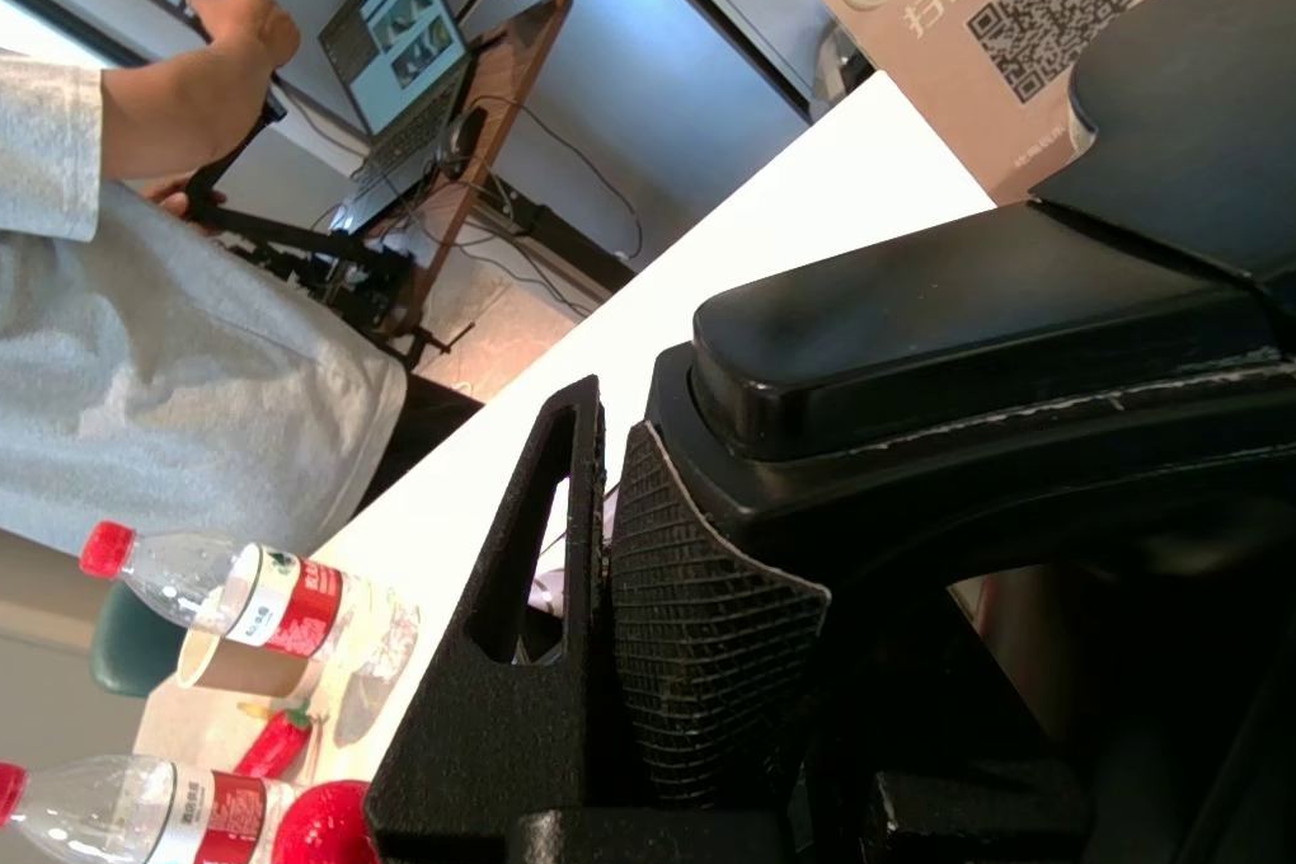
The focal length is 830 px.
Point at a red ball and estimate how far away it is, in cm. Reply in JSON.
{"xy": [322, 839], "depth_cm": 44.8}
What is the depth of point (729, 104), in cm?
168.2
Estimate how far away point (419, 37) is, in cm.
126.0
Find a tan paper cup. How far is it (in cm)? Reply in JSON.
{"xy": [225, 665], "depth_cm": 62.3}
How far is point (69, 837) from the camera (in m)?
0.46
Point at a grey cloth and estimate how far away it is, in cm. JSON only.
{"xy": [67, 375], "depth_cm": 75.7}
